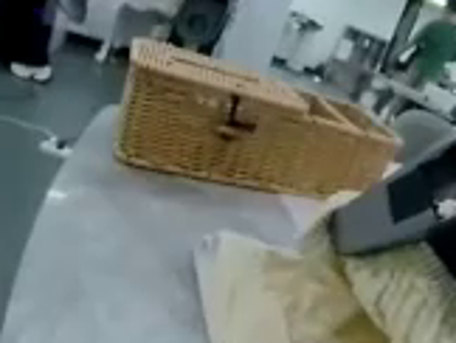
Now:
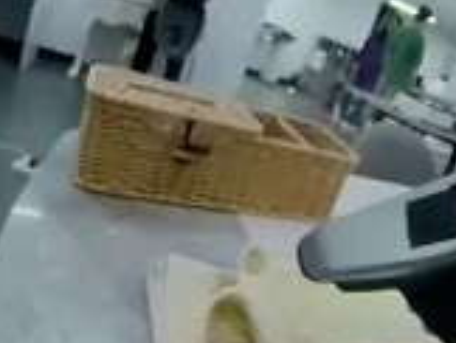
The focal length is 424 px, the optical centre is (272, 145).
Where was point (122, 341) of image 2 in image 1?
[171, 318]
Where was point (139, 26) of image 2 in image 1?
[169, 12]
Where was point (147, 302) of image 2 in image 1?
[196, 278]
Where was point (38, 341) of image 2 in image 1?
[84, 316]
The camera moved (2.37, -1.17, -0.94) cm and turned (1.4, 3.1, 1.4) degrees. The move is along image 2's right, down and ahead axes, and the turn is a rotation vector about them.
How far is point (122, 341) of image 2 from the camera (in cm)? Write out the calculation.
In image 1: (171, 318)
Lens distortion: too large to triangulate
Depth ≈ 24.6 cm
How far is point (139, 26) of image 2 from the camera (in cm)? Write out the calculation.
In image 1: (169, 12)
Lens distortion: too large to triangulate
Depth ≈ 333.3 cm
